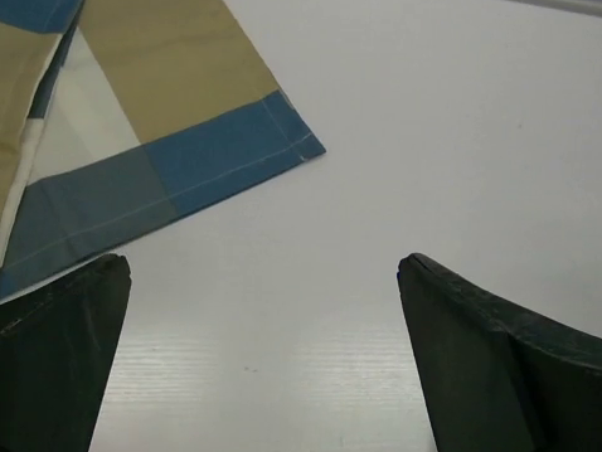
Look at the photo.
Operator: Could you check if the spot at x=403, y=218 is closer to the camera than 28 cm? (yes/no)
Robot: No
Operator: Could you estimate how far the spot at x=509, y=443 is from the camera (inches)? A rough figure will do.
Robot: I'd estimate 3 in.
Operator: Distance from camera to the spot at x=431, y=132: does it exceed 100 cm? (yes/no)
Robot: No
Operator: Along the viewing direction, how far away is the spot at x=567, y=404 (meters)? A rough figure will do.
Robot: The depth is 0.07 m.
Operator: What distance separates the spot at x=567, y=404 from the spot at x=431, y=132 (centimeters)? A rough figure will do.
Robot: It comes to 46 cm.
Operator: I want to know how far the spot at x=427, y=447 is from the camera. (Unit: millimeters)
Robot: 386 mm or so.
